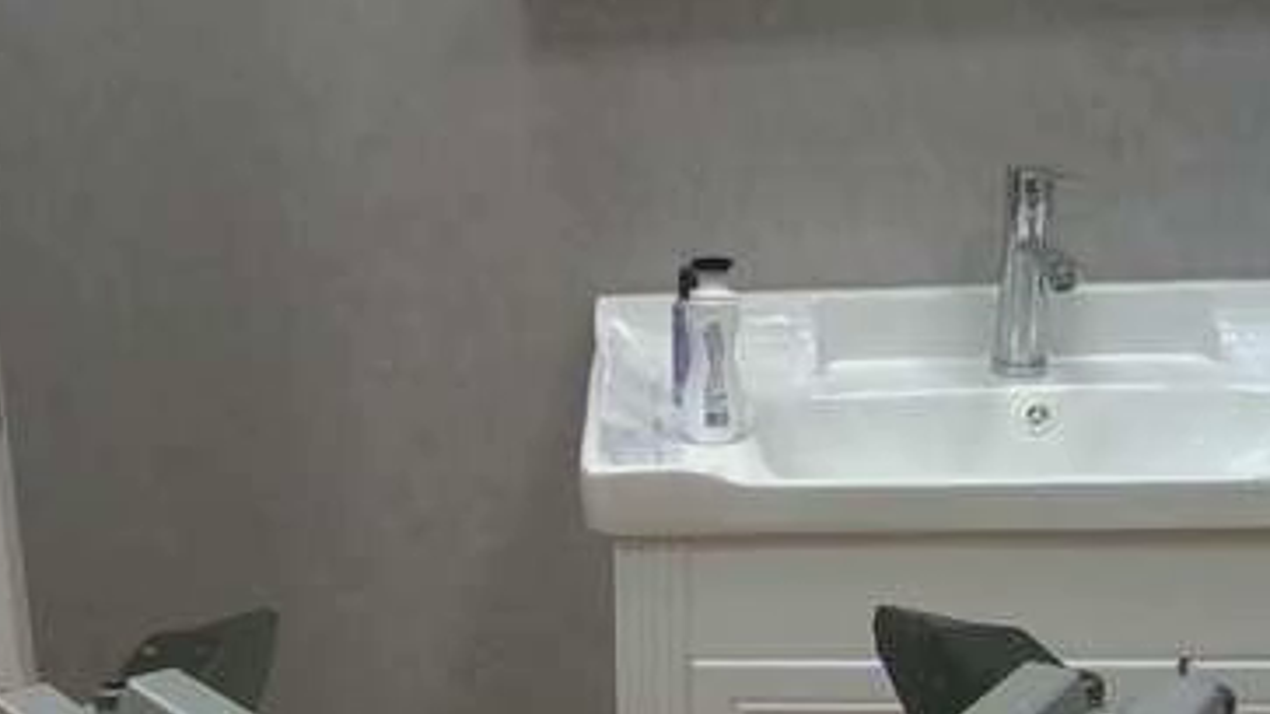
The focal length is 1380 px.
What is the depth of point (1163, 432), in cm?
115.9
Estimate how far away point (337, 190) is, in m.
1.317
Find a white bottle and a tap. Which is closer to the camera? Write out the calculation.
White bottle: pixel (708, 390), depth ≈ 105.0 cm
Tap: pixel (1037, 267), depth ≈ 120.9 cm
Depths: 105.0 < 120.9
Answer: white bottle
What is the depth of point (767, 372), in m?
1.238
